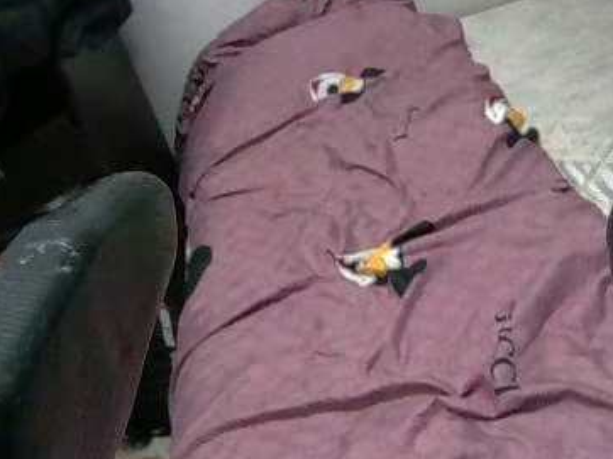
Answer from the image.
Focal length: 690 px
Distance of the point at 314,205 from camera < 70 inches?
Yes
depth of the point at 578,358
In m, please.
0.535 metres
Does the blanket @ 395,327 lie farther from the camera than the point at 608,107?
No
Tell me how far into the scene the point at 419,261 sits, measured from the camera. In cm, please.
69.1 centimetres
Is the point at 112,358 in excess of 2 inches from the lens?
Yes
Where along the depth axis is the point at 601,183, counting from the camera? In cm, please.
73.7 centimetres
